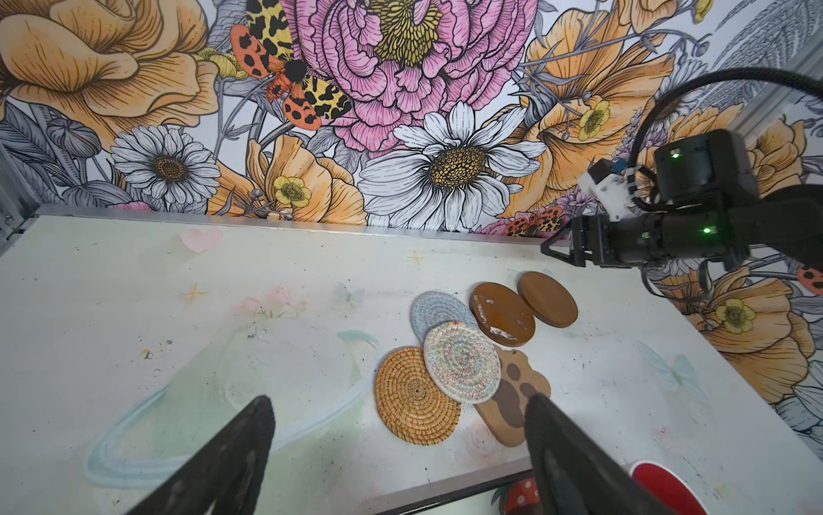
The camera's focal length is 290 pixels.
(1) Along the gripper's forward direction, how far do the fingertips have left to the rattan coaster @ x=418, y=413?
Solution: 6.1in.
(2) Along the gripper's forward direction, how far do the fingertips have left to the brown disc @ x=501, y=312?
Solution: 12.3in.
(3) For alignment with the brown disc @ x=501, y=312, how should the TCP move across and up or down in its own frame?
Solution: 6.6in to the right, 8.2in down.
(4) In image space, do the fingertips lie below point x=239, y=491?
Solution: No.
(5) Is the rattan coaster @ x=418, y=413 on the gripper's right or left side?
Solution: Right.
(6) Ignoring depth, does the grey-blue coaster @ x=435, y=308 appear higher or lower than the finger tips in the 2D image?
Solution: Higher.
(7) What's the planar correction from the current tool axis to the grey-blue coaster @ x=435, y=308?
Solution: 2.3in to the right, 7.5in down.
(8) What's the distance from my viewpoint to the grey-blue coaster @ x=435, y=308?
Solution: 17.6in.
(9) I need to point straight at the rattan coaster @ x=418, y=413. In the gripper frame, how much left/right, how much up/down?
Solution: 0.9in to the right, 8.7in down.
